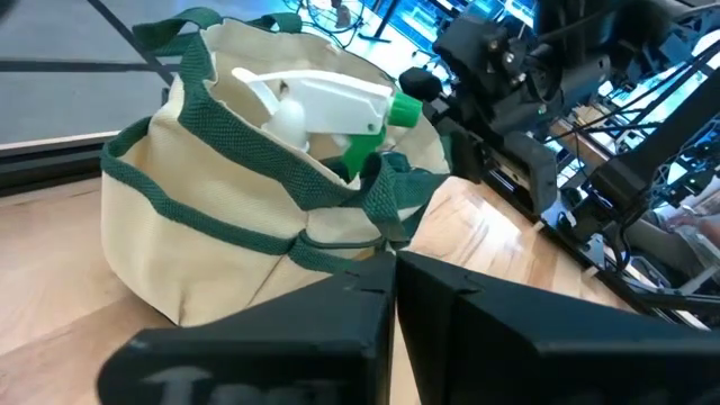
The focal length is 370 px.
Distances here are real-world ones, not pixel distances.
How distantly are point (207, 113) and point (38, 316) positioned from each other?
150 mm

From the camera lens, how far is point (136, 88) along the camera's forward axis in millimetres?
1735

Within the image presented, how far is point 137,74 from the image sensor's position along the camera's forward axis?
1.817 metres

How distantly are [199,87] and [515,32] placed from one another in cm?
23.6

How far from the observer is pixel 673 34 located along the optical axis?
27.5 cm

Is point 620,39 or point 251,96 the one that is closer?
point 251,96

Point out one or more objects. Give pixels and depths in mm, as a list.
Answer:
- green-and-white spray bottle (326,107): 178 mm

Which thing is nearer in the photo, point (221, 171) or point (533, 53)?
point (221, 171)

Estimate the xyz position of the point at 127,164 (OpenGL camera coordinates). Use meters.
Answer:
(-0.101, 0.018, -0.155)

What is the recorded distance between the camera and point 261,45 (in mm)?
222

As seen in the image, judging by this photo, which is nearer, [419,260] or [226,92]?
[419,260]

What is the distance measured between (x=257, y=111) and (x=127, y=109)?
1.769 m

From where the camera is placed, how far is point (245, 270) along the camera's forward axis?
17.5 centimetres

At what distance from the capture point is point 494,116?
27.3 centimetres

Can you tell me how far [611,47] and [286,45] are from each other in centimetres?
25.3

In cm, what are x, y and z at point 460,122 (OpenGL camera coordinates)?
(7.8, 6.6, -28.7)

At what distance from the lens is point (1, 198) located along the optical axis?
217mm

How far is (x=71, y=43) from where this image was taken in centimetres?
172.3
